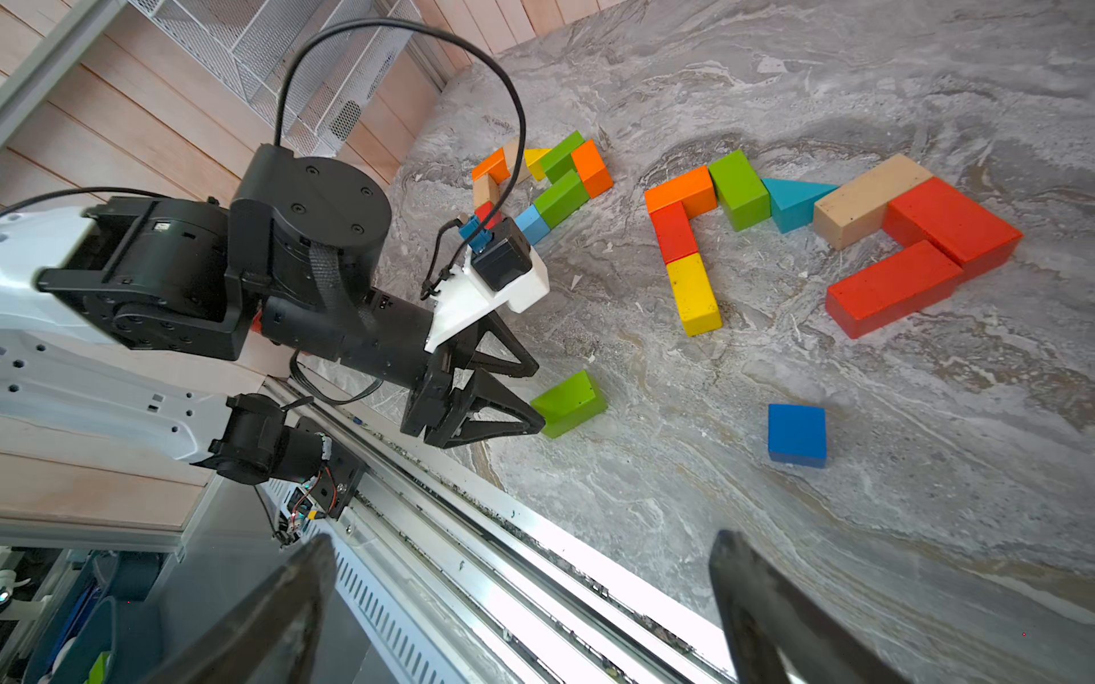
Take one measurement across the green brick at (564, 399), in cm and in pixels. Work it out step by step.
True size ≈ 3.8 cm
Opposite edges: (557, 386), (579, 424)
Apparent size = sqrt((579 - 557)^2 + (424 - 386)^2) = 44 px
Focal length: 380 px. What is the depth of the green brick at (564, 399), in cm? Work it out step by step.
Distance from the camera = focal length * true size / apparent size = 380 * 3.8 / 44 = 32.8 cm
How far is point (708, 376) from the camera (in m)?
0.315
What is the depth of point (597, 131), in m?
0.519
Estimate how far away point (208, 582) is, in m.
0.571
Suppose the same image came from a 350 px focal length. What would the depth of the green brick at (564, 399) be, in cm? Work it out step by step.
Distance from the camera = focal length * true size / apparent size = 350 * 3.8 / 44 = 30.2 cm
